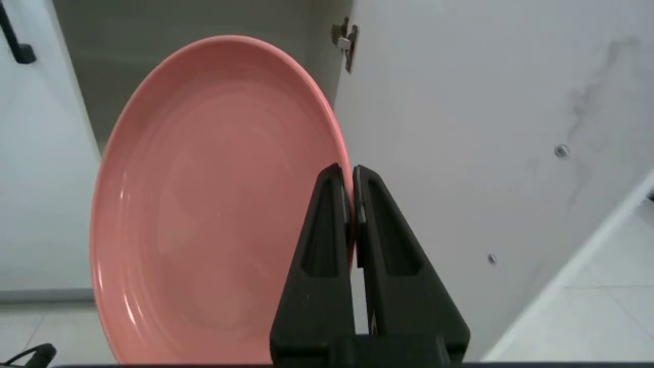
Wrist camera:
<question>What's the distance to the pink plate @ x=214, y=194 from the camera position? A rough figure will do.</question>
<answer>approx. 7 inches</answer>
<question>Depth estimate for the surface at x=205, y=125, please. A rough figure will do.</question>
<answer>approx. 7 inches</answer>
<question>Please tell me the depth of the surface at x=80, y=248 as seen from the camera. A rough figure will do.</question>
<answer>approx. 24 inches</answer>
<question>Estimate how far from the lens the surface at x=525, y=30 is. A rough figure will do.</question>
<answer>approx. 8 inches</answer>
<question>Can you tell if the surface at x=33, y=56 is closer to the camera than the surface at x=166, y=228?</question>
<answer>no</answer>
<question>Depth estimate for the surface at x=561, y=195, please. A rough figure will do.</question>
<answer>approx. 7 inches</answer>
